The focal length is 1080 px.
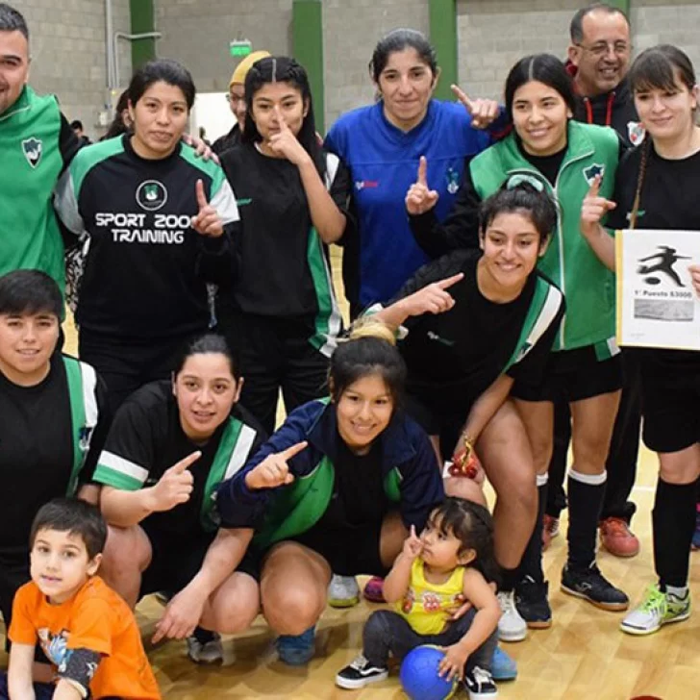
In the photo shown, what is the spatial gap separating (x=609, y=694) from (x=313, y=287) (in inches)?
60.6

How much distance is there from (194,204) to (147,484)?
34.9 inches

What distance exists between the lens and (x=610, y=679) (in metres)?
3.12

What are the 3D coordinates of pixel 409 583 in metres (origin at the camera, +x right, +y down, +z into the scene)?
(0.17, 0.67, 3.11)

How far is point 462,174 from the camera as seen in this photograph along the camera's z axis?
3.58 metres

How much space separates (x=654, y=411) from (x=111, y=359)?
66.7 inches

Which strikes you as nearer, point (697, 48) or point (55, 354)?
point (55, 354)

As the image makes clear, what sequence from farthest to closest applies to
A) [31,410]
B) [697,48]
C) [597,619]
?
[697,48] → [597,619] → [31,410]

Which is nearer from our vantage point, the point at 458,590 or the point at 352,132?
the point at 458,590

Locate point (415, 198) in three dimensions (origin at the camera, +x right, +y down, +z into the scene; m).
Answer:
(0.20, -0.46, 3.30)

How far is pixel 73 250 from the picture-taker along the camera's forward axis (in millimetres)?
3531

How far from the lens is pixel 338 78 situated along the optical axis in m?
14.7

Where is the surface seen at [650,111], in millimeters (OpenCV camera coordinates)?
(851, -677, 3072)

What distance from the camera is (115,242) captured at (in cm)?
333

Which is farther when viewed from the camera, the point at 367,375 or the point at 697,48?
the point at 697,48

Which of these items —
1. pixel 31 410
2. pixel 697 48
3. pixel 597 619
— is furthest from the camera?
pixel 697 48

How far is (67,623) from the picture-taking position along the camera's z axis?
2.69 meters

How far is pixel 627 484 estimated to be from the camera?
4223 millimetres

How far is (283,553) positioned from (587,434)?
1.10 meters

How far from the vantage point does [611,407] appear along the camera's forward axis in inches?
141

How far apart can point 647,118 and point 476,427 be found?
1.05 metres

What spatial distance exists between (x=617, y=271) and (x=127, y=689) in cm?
177

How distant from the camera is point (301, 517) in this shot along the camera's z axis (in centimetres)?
323
